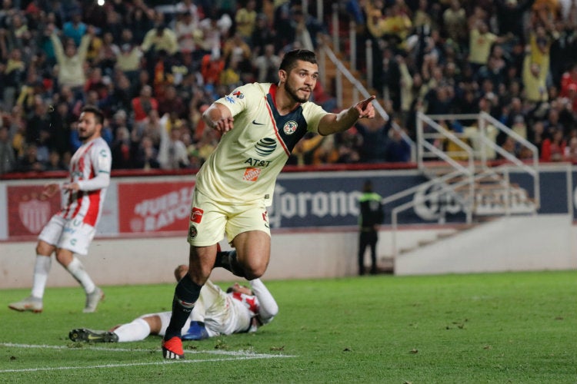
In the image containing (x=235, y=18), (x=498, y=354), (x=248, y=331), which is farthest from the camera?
(x=235, y=18)

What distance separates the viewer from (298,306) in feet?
49.7

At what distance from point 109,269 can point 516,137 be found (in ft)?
29.4

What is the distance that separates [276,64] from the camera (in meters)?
24.7

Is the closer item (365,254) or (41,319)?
(41,319)

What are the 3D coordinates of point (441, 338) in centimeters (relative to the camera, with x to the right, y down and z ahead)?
(138, 132, 1037)

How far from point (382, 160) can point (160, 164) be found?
15.5ft

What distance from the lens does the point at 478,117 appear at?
2472 centimetres

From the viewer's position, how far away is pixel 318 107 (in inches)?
368

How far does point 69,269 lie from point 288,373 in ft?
21.2

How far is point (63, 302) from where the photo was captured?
54.5 feet

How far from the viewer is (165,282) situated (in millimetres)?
22031

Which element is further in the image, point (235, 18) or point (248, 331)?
point (235, 18)

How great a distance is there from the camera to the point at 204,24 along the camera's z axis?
25562 mm

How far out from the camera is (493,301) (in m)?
15.0

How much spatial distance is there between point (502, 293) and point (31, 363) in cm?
913

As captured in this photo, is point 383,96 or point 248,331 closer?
point 248,331

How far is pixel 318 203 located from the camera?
23625 millimetres

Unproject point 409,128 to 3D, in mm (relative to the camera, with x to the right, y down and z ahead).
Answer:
(2629, -1377, 25062)

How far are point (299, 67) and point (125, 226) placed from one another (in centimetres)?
1378

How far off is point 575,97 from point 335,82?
5.52 meters

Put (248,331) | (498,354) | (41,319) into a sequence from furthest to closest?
(41,319) > (248,331) > (498,354)

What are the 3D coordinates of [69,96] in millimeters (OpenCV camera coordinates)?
(-4270, -1868, 22531)
